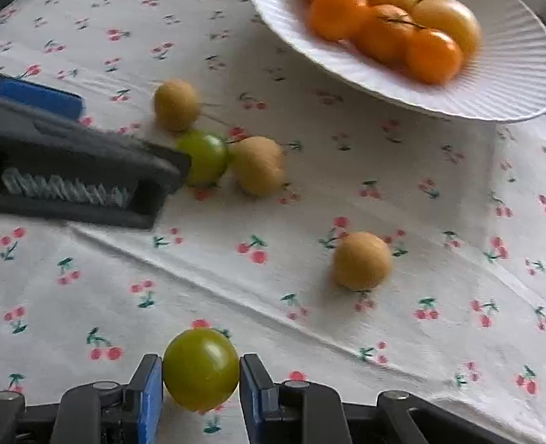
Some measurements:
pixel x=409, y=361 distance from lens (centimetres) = 19
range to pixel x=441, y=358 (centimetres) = 19
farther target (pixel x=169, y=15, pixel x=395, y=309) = pixel x=169, y=15
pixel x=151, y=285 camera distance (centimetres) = 19
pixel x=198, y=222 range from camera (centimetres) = 21
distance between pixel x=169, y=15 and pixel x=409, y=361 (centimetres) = 27
